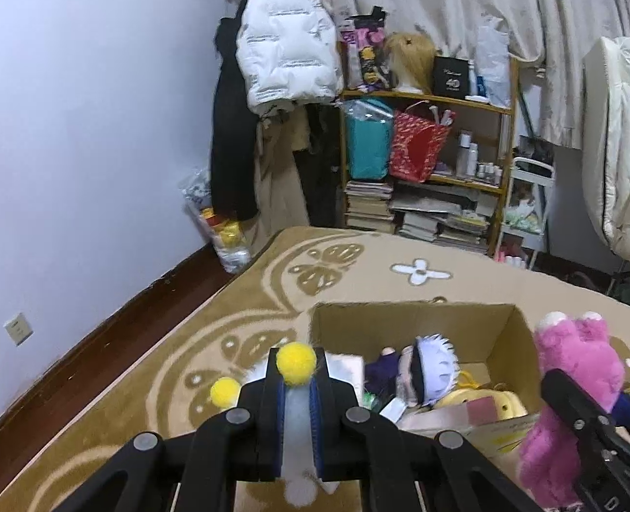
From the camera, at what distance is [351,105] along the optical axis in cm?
104.9

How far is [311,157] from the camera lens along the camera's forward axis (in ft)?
4.146

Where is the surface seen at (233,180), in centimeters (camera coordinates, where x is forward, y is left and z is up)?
(111.3, 31.1, 29.6)

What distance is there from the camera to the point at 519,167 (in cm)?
94.5

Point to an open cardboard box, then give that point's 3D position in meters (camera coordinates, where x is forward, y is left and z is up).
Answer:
(513, 325), at (0.293, -0.236, -0.076)

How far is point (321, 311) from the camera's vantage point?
318 mm

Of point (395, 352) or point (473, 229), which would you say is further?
point (473, 229)

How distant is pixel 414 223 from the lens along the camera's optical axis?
1241mm

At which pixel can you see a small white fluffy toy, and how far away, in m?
(298, 420), 0.100 m

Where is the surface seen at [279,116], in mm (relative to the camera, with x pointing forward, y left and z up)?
(1066, 129, 540)

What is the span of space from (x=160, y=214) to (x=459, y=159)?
1.254m

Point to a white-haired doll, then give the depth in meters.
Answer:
(430, 369), 0.299 meters

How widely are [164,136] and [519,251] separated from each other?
162.5cm

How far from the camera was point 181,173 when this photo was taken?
1.149 m

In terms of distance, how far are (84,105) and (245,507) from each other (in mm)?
1134

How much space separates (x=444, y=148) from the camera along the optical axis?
116.6cm

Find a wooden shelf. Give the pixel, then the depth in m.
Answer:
(508, 157), 0.934 m

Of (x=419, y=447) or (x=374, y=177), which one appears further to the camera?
(x=374, y=177)

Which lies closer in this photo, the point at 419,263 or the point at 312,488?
the point at 312,488

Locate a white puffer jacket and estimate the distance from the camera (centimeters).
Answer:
(284, 60), 78.4 centimeters

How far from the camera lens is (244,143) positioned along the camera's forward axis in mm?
1054

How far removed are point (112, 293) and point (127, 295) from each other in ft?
0.253
